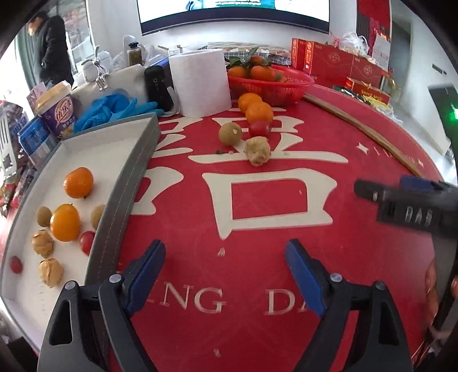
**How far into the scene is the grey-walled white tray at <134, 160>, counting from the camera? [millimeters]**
From where the picture was taken, the grey-walled white tray at <134, 160> is about 152mm away.

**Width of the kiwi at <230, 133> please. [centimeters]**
The kiwi at <230, 133> is roughly 2.6cm across.

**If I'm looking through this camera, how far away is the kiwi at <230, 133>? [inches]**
The kiwi at <230, 133> sits 6.9in from the camera.

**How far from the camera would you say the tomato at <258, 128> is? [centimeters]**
The tomato at <258, 128> has a depth from the camera of 18.7cm.

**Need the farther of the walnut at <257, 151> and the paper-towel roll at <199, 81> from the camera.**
Between the walnut at <257, 151> and the paper-towel roll at <199, 81>, the greater distance from the camera belongs to the paper-towel roll.

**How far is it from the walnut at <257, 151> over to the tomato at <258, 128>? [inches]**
The straight-line distance between the walnut at <257, 151> and the tomato at <258, 128> is 1.8in.

